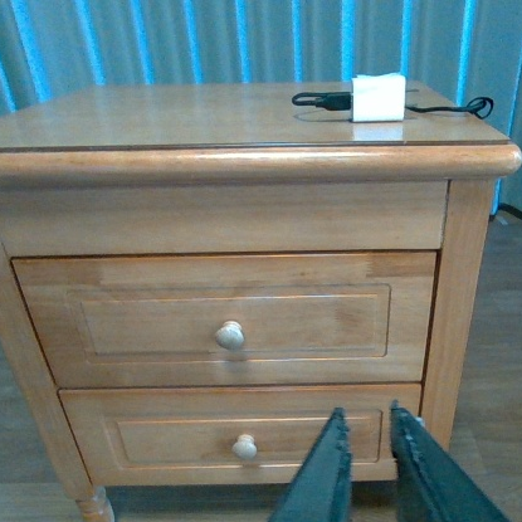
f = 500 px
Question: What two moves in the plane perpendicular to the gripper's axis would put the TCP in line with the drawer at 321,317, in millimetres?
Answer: 6 millimetres to the left, then 170 millimetres down.

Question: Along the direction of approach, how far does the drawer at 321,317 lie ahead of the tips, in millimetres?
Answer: 322 millimetres.

